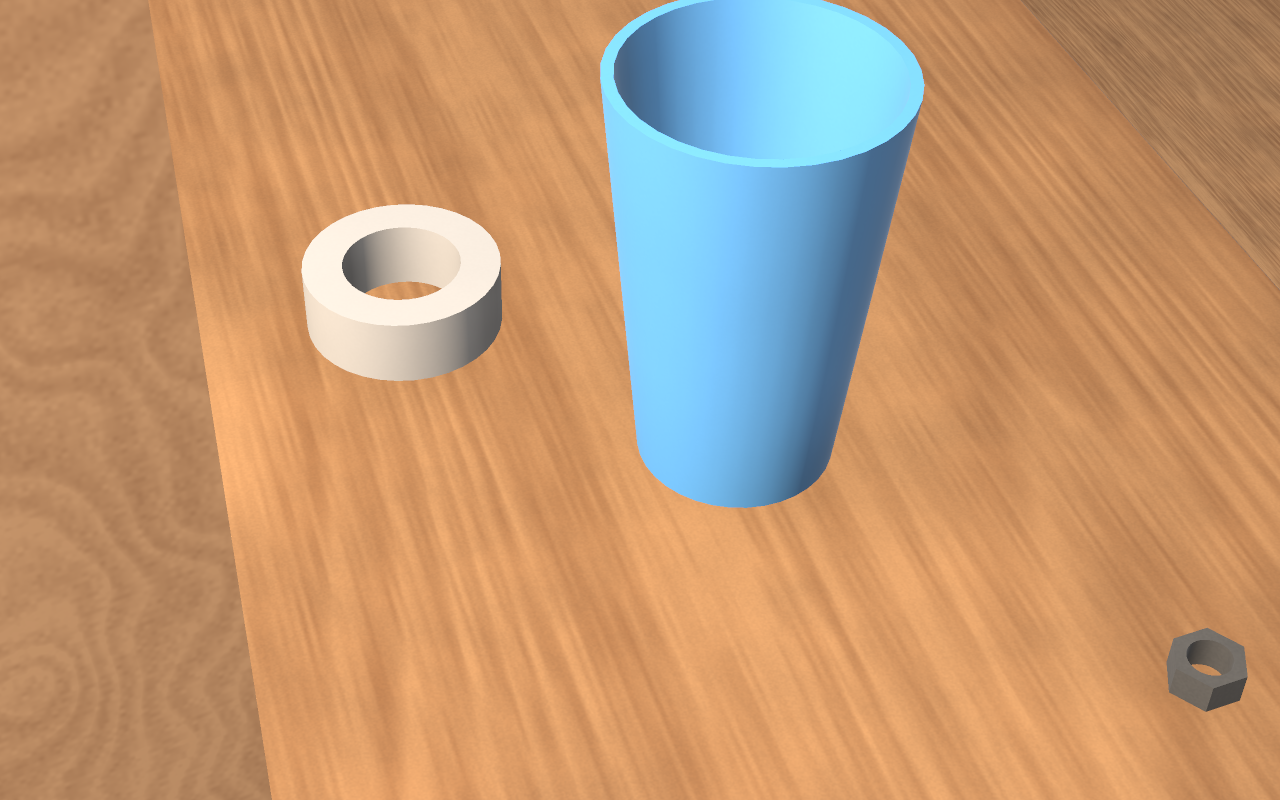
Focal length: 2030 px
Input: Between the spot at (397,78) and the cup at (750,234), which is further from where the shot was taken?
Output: The spot at (397,78).
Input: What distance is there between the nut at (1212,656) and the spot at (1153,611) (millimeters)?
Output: Approximately 20 millimeters.
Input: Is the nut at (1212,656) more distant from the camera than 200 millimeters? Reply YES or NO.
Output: YES.
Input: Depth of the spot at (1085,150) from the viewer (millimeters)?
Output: Approximately 630 millimeters.
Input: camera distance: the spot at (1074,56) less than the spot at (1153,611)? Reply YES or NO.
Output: NO.
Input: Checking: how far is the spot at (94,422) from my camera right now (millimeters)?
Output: Approximately 323 millimeters.
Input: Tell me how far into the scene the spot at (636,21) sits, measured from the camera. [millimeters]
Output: Approximately 468 millimeters.
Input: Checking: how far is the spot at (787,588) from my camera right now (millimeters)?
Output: Approximately 487 millimeters.
